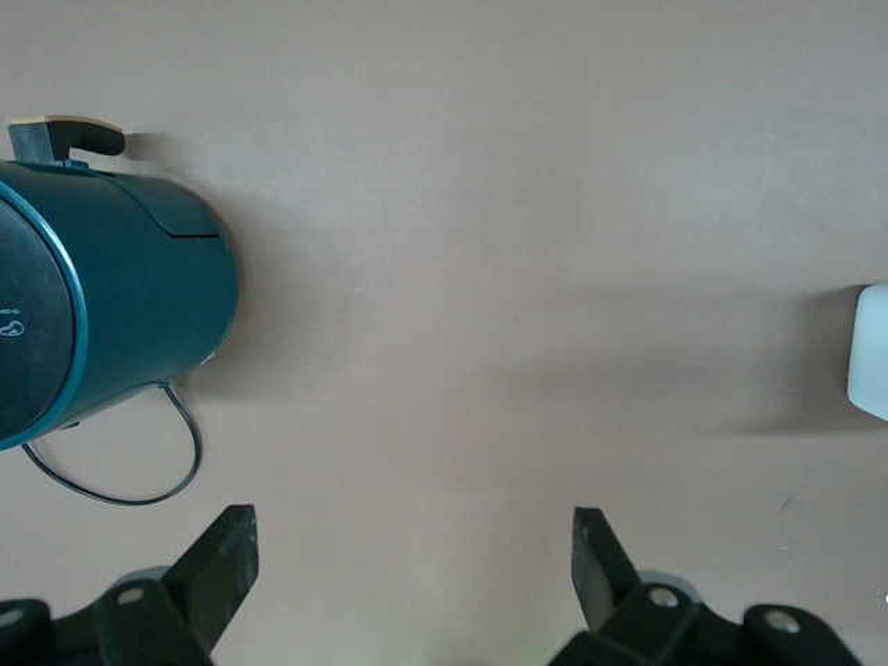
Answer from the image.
What is the current distance between the fingertips and the large dark teal round container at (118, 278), in cm?
34.3 cm
